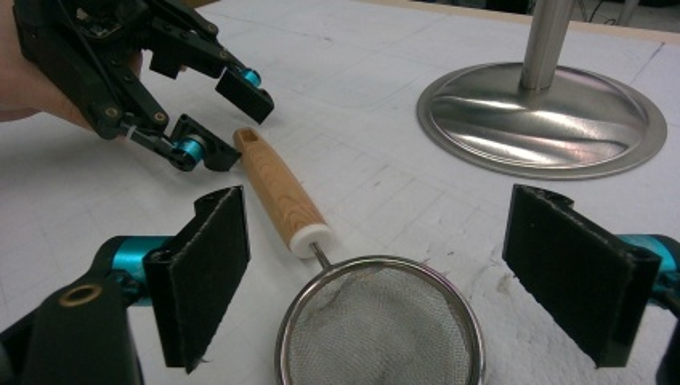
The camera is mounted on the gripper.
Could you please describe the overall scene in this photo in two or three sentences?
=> A mesh strainer with a wooden handle lies on a white surface between the black jaws of a gripper. Another black gripper, with a person's hand or arm partly visible behind it, reaches in from the upper left near the end of the handle. A shiny metal stand with a round base is at the upper right.
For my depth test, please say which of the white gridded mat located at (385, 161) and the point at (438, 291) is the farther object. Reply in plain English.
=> Between the white gridded mat located at (385, 161) and the point at (438, 291), the object deeper in the scene is the white gridded mat located at (385, 161).
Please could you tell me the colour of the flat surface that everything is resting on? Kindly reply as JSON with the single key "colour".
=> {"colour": "white"}
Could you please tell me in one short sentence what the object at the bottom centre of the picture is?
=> It is a mesh strainer.
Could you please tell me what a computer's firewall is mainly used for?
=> Blocking unwanted network traffic
